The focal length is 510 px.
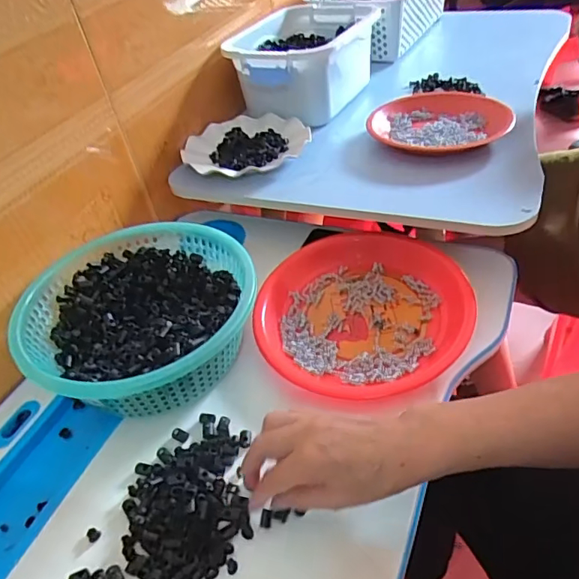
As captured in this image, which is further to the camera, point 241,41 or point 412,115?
point 241,41

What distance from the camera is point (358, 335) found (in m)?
0.55

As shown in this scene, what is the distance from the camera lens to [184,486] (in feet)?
1.43

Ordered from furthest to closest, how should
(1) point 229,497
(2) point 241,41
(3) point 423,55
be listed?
(3) point 423,55 > (2) point 241,41 > (1) point 229,497

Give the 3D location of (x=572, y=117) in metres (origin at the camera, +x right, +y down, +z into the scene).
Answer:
(1.345, -0.818, 2.420)

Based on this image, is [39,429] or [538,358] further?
[538,358]

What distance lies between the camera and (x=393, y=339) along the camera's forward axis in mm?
534

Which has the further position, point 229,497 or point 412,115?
point 412,115

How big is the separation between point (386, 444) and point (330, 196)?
0.35 meters

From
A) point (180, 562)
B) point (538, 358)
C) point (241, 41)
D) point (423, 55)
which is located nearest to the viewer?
point (180, 562)

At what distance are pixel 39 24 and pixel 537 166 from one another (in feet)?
1.98

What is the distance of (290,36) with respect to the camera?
1.01 metres

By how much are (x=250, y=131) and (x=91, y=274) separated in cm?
36.0

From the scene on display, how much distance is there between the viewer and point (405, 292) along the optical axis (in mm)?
577

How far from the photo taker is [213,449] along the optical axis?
1.535 ft

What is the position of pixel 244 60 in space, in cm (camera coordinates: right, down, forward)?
(-7.1, -36.0, 81.0)

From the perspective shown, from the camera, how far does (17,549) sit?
45.9 centimetres

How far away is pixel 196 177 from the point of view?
723 millimetres

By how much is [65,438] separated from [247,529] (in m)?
0.24

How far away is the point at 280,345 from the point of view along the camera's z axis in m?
0.55

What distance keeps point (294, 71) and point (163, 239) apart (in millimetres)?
344

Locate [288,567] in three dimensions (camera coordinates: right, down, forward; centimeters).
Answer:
(-0.1, 21.5, 39.7)

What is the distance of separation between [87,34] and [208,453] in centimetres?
51.3
